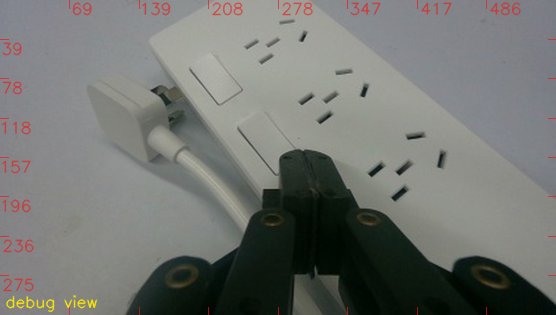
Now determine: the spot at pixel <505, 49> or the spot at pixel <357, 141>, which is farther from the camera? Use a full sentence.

Comparing the spot at pixel <357, 141> and the spot at pixel <505, 49>, the more distant object is the spot at pixel <505, 49>.

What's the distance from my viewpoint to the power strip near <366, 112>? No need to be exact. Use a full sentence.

From the viewpoint of this photo, the power strip near <366, 112> is 13 centimetres away.

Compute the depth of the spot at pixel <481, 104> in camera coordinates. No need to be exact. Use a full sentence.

The spot at pixel <481, 104> is at a depth of 15 centimetres.

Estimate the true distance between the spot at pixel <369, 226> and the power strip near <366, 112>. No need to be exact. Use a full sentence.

The spot at pixel <369, 226> and the power strip near <366, 112> sit about 7 centimetres from each other.

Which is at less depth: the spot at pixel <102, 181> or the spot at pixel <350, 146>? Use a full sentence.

Comparing the spot at pixel <102, 181> and the spot at pixel <350, 146>, the smaller distance from the camera belongs to the spot at pixel <350, 146>.

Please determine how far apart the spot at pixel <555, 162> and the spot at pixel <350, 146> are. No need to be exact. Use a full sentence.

In the real scene, the spot at pixel <555, 162> and the spot at pixel <350, 146> are separated by 10 centimetres, point to point.

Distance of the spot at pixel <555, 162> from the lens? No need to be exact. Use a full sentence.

The spot at pixel <555, 162> appears at a camera distance of 14 centimetres.

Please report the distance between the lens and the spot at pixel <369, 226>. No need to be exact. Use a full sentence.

The distance between the lens and the spot at pixel <369, 226> is 7 centimetres.

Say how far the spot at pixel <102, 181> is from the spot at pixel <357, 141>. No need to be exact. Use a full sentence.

The actual distance between the spot at pixel <102, 181> and the spot at pixel <357, 141> is close to 13 centimetres.

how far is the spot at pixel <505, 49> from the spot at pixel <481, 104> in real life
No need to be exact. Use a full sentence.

The spot at pixel <481, 104> and the spot at pixel <505, 49> sit about 4 centimetres from each other.

